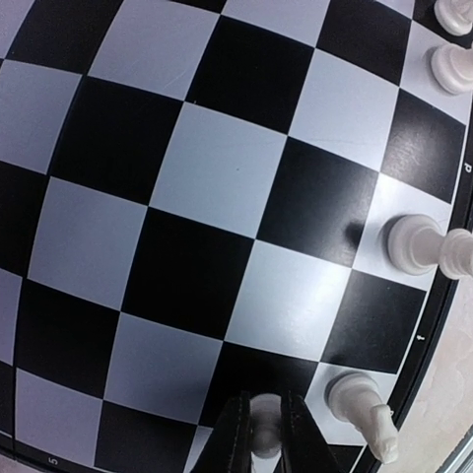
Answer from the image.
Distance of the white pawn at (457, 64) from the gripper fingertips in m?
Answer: 0.129
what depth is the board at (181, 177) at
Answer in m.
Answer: 0.094
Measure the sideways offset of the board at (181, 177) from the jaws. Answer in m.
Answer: left by 0.023
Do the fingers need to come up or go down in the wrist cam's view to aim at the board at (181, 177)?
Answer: up
